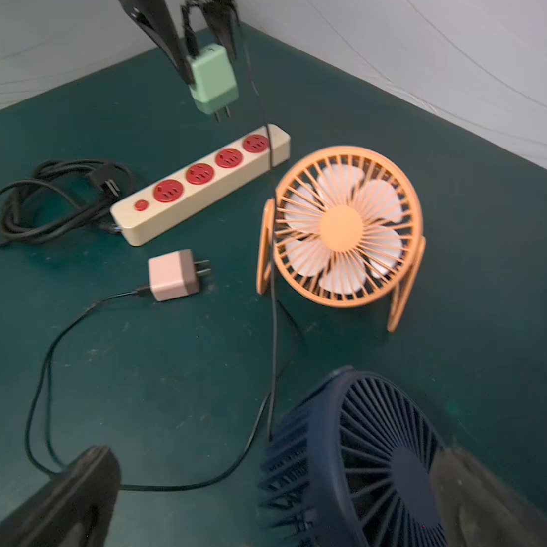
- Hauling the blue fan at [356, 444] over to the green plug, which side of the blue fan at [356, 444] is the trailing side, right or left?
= right
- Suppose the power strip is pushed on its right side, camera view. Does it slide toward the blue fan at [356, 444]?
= no
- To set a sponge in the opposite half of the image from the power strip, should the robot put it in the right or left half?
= right
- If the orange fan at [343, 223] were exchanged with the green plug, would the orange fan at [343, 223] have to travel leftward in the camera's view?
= yes
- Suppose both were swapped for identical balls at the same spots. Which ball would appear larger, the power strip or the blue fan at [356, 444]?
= the blue fan
